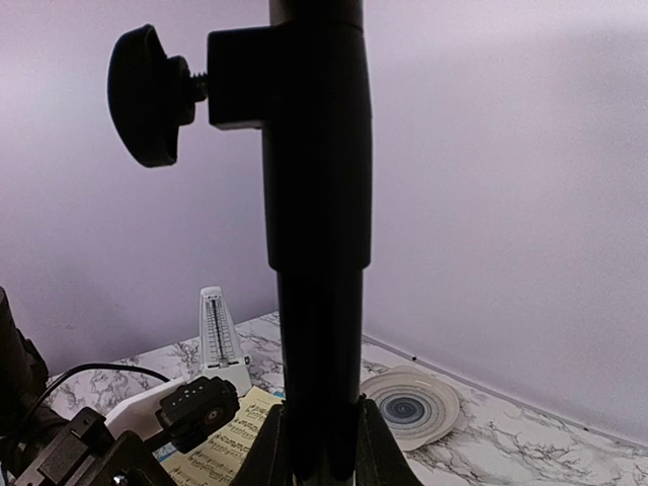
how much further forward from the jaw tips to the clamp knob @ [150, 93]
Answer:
15 mm more.
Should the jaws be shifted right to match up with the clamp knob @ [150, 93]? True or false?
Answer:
False.
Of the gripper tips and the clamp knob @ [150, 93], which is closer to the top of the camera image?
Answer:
The clamp knob @ [150, 93] is nearer the top of the camera image than the gripper tips.
